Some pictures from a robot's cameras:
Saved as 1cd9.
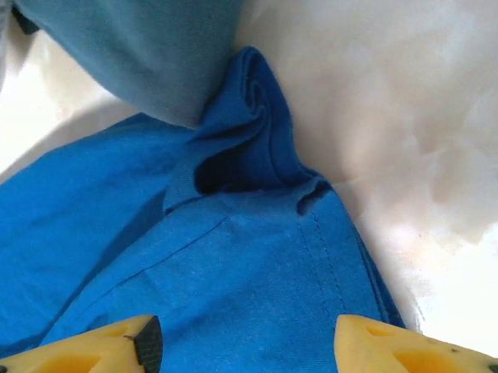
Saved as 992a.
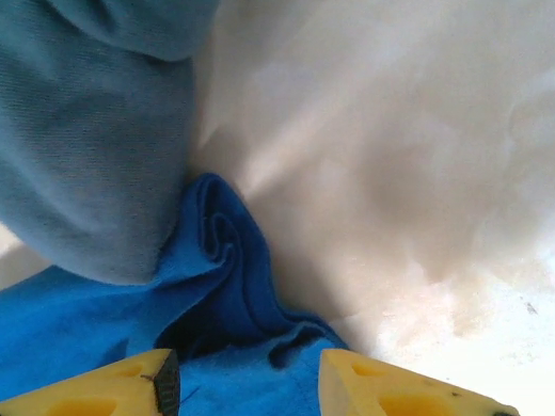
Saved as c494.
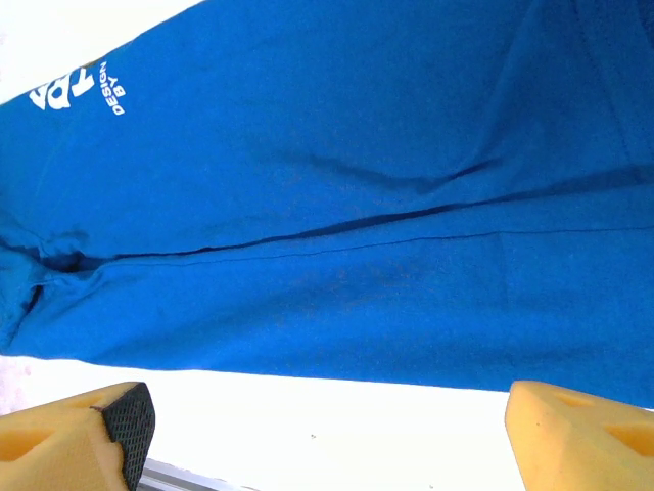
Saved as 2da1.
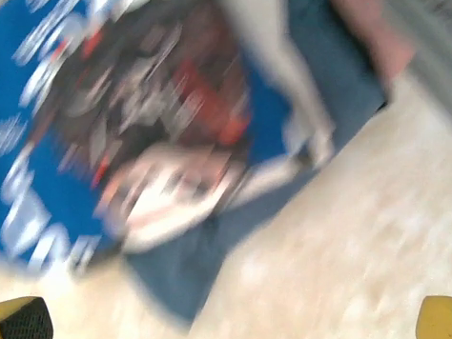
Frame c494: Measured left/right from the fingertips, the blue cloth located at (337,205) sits 0.6 centimetres right.
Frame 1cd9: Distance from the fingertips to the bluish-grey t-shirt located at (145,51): 8.7 centimetres.
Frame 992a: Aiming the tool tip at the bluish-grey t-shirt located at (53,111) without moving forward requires 4.2 centimetres left and 5.3 centimetres up.
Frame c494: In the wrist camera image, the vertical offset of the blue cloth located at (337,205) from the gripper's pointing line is 0.1 centimetres up.
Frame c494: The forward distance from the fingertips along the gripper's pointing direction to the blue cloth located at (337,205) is 13.3 centimetres.
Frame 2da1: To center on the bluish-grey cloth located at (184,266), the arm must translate left.
